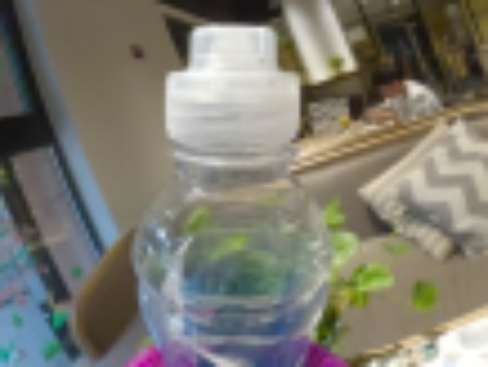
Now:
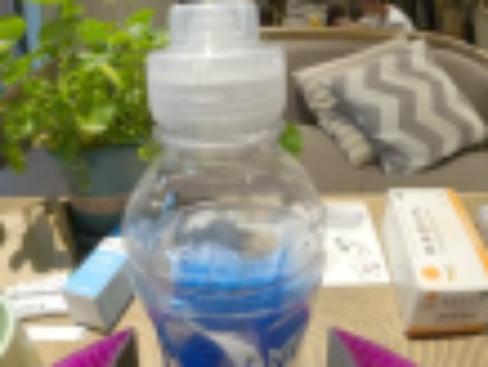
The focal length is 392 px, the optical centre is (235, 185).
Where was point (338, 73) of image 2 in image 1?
[400, 181]
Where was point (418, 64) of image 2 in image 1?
[465, 146]
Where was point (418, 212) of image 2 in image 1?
out of view
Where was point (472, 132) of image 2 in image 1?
out of view
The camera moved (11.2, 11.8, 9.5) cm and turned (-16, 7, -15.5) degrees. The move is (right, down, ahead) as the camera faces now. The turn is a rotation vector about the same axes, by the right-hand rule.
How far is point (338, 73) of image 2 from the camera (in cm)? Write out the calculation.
In image 1: (400, 181)
Lens distortion: too large to triangulate
Depth by eye: about 117.4 cm
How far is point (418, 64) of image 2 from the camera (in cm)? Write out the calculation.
In image 1: (465, 146)
Lens distortion: too large to triangulate
Depth by eye: about 110.2 cm
